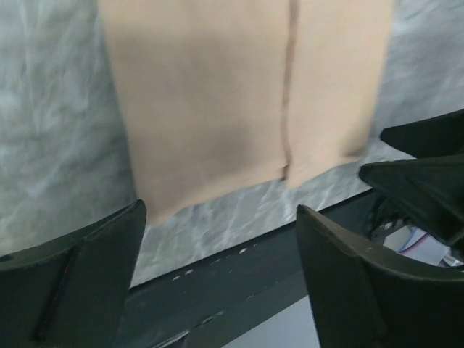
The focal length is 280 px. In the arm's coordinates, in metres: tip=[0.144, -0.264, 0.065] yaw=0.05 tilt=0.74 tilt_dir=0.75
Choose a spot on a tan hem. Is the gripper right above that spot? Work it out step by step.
Tan hem: at (217, 94)
Spot straight below the gripper: (177, 174)
Error right in the picture ≈ 0.031 m
Error up in the picture ≈ 0.050 m
Picture right, in the arm's axes = (cos(yaw), sin(yaw)) = (cos(0.05), sin(0.05)) = (0.999, 0.050)
Picture up, in the arm's axes = (-sin(yaw), cos(yaw)) = (-0.050, 0.999)
Move = error right × picture right + error up × picture up = 0.031 × (0.999, 0.050) + 0.050 × (-0.050, 0.999) = (0.028, 0.052) m
Goal = tip + move = (0.144, -0.264) + (0.028, 0.052) = (0.172, -0.212) m
Length of the move = √(0.028² + 0.052²) = 0.059 m
Lined up (within 0.02 m)? 0.059 ≥ 0.02, so no
